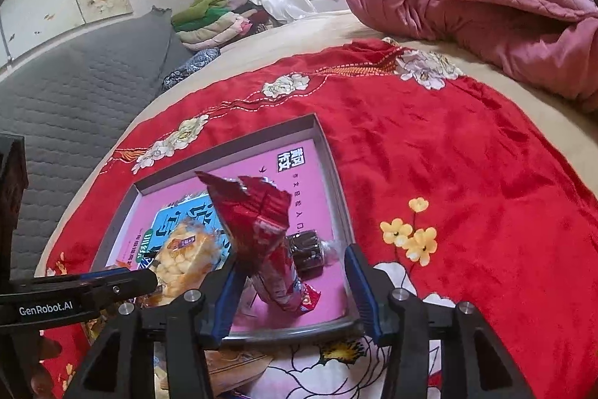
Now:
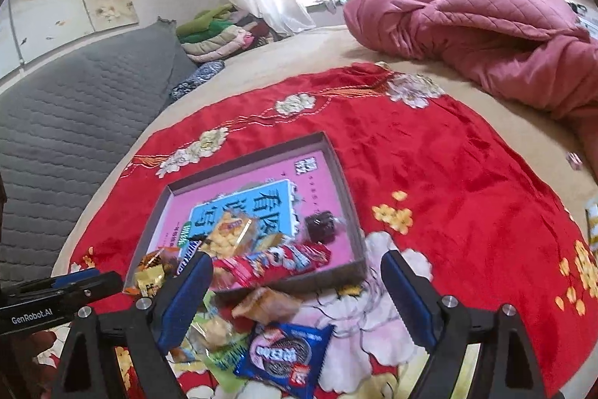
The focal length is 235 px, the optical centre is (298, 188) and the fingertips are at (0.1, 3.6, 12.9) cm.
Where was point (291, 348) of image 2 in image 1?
out of view
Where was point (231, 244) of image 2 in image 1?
[180, 271]
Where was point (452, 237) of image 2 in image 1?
[491, 269]
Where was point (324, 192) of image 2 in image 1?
[311, 196]
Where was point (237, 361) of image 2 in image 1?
out of view
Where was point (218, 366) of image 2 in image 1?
out of view
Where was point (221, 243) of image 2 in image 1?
[169, 268]
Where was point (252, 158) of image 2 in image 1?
[227, 150]
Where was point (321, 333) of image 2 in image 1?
out of view
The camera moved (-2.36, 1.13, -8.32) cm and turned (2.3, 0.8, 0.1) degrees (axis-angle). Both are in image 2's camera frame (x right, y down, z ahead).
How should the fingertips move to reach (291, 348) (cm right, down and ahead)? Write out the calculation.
In image 1: out of view, so can't triangulate
Depth ≈ 15.2 cm
Right of the camera ≈ -0.6 cm
Down from the camera ≈ 12.4 cm
Offset = (right, down, depth) − fingertips = (-0.6, 12.4, 15.2) − (0.1, 3.6, 12.9) = (-0.7, 8.8, 2.3) cm
Is that point where the fingertips would close? no
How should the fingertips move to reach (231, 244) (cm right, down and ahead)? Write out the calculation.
In image 1: (180, 271)
Lens distortion: too large to triangulate
Depth ≈ 23.8 cm
Right of the camera ≈ -7.1 cm
Down from the camera ≈ 5.9 cm
Offset = (right, down, depth) − fingertips = (-7.1, 5.9, 23.8) − (0.1, 3.6, 12.9) = (-7.2, 2.3, 10.9) cm
Is that point where the fingertips would close? no
